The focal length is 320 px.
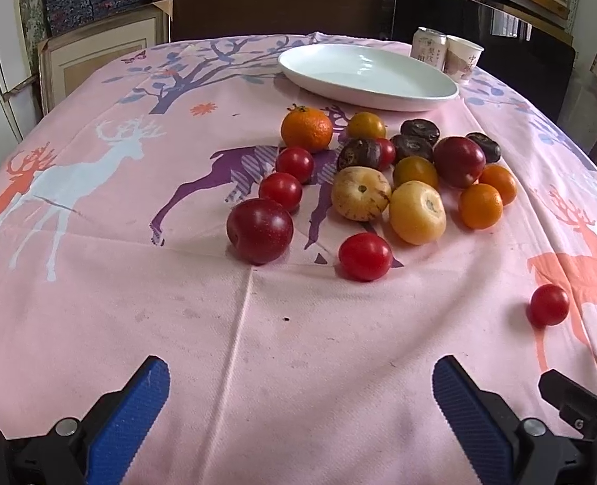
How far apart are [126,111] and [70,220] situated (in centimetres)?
20.7

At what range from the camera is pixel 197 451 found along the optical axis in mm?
117

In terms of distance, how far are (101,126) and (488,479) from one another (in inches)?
17.58

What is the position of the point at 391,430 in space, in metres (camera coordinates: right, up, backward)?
(0.043, -0.084, -0.123)

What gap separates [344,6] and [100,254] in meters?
1.279

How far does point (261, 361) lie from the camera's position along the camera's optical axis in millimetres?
153

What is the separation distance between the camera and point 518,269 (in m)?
0.201

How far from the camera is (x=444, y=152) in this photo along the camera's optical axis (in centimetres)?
22.0

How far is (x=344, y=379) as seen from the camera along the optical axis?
0.480ft

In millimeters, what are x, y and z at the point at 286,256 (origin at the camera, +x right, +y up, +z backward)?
(-7, -9, -204)

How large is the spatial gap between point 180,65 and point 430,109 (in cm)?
41.8

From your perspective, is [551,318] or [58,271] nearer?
[551,318]

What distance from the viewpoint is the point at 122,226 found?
215 millimetres

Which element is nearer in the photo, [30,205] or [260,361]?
[260,361]

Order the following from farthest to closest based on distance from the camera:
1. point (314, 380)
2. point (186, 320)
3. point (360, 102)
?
point (360, 102), point (186, 320), point (314, 380)

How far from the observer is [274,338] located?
0.163 metres

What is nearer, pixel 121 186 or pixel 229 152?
pixel 121 186

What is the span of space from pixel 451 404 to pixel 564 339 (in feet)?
0.488

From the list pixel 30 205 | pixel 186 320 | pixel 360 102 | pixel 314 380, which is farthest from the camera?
pixel 360 102

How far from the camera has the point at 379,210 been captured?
209 millimetres

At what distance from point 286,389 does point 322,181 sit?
168 millimetres

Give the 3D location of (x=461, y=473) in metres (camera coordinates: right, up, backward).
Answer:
(0.076, -0.104, -0.105)

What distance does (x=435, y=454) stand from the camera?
11.3cm
